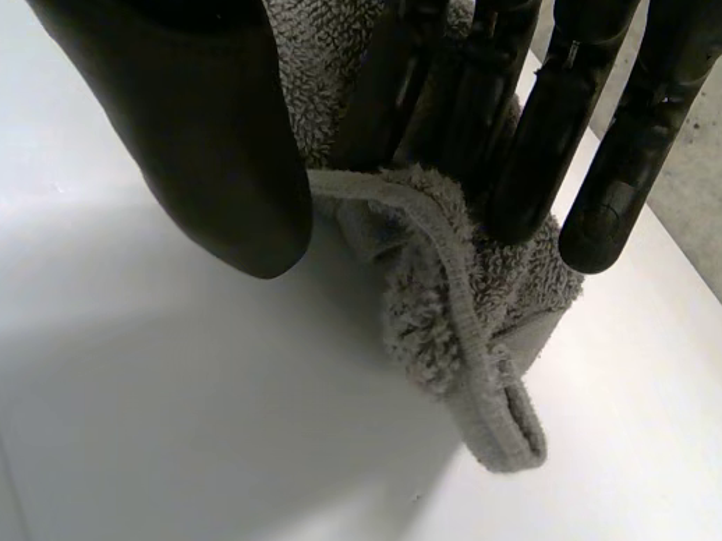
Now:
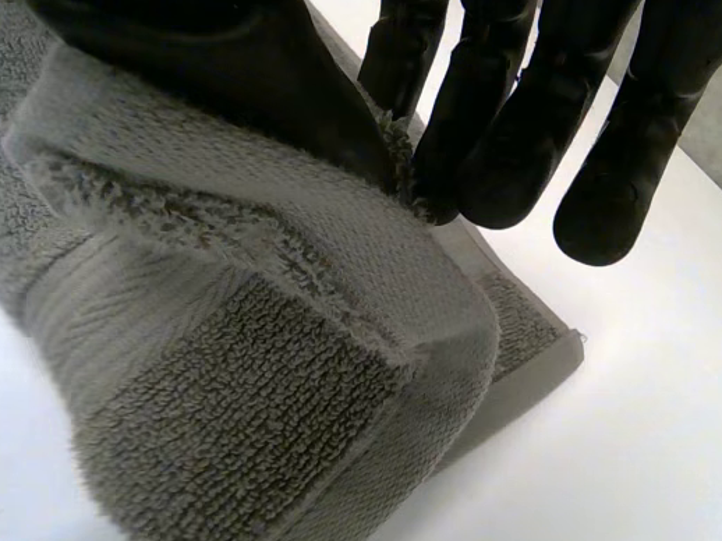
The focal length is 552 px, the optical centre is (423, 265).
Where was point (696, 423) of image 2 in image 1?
[699, 514]
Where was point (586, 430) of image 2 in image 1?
[587, 506]
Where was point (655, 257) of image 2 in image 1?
[643, 312]
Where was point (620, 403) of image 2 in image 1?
[623, 476]
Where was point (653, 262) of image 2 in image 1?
[641, 317]
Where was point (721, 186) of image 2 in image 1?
[690, 260]
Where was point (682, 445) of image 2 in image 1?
out of view
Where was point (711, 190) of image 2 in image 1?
[683, 261]
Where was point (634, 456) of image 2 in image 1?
out of view
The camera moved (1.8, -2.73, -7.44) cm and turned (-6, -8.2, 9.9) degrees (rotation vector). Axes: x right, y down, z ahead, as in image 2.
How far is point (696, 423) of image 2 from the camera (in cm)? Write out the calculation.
In image 1: (699, 514)
Lens distortion: small
Corrected for the turn = (699, 514) rotated by (6, 8.2, -9.9) degrees = (830, 407)
Disparity in x = 830 - 696 = 134 px
Pixels from centre = 830 - 423 = 407 px
Depth = (focal length * move right - pixels from centre * move ahead) / disparity = (552 * 1.8 - 407 * (-7.44)) / 134 = (993.6 - (-3028.08)) / 134 = 4021.68 / 134 = 30.0 cm
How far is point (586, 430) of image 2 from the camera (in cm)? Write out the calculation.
In image 1: (587, 506)
Lens distortion: small
Corrected for the turn = (587, 506) rotated by (6, 8.2, -9.9) degrees = (705, 413)
Disparity in x = 705 - 586 = 119 px
Pixels from centre = 705 - 423 = 282 px
Depth = (focal length * move right - pixels from centre * move ahead) / disparity = (552 * 1.8 - 282 * (-7.44)) / 119 = (993.6 - (-2098.08)) / 119 = 3091.68 / 119 = 26.0 cm
